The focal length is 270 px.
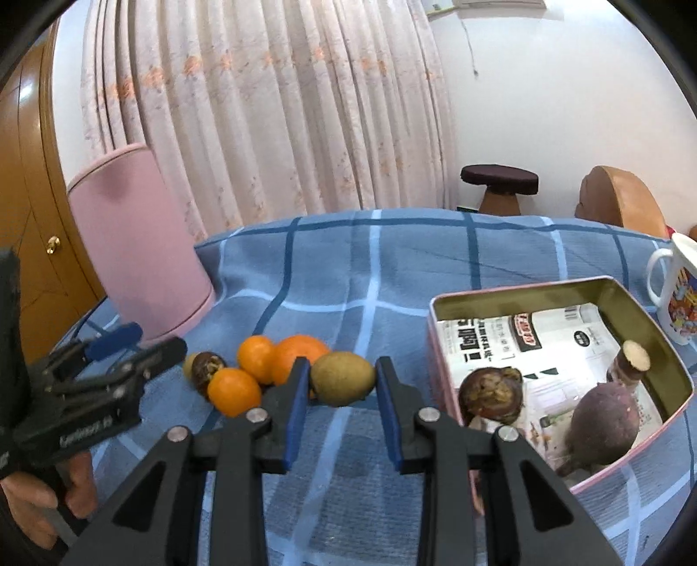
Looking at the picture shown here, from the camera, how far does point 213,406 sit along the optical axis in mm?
188

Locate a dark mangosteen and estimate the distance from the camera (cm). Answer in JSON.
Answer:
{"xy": [492, 394], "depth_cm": 12.6}

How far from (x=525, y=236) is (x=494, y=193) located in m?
1.791

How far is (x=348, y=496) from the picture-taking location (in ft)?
0.378

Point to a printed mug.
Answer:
(680, 296)

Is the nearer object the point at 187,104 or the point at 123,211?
the point at 123,211

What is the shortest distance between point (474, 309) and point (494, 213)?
191.2 cm

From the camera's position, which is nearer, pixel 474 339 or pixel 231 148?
pixel 474 339

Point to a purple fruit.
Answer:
(605, 422)

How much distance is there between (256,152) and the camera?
0.993 metres

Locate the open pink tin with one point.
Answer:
(440, 331)

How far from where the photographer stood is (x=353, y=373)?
4.28 inches

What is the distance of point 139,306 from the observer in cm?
23.9

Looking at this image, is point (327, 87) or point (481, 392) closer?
point (481, 392)

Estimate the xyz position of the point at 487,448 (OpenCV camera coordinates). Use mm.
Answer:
(46, 47, 64)

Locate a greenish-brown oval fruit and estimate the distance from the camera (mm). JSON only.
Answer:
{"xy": [343, 378], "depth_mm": 108}

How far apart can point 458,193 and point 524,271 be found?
8.018 feet

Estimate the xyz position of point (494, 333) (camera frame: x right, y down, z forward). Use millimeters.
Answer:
(124, 29, 189)

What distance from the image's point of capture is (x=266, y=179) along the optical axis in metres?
1.067

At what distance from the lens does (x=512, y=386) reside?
12.8 centimetres

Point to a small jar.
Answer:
(627, 365)

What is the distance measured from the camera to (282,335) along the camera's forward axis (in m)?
0.240

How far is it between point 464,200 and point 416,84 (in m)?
1.209
